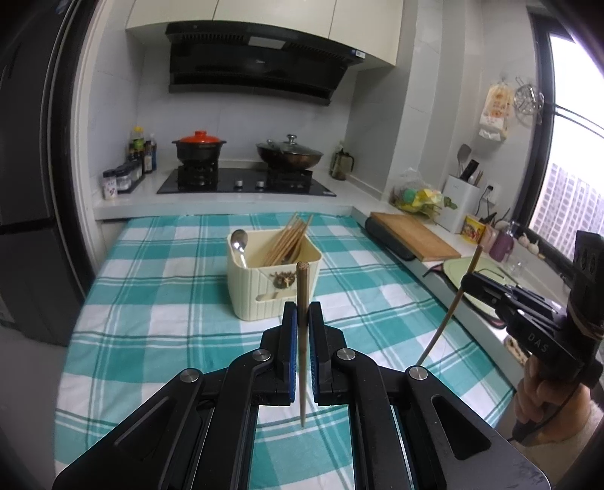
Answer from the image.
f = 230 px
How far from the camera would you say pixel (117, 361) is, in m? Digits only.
0.263

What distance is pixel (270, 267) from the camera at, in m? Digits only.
0.370

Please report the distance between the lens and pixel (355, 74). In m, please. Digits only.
1.124

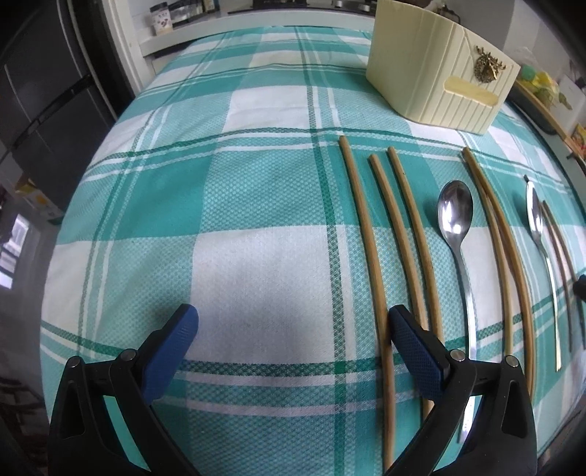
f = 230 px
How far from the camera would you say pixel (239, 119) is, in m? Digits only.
0.179

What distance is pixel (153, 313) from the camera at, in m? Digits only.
0.108

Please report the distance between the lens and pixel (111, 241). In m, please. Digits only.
0.128

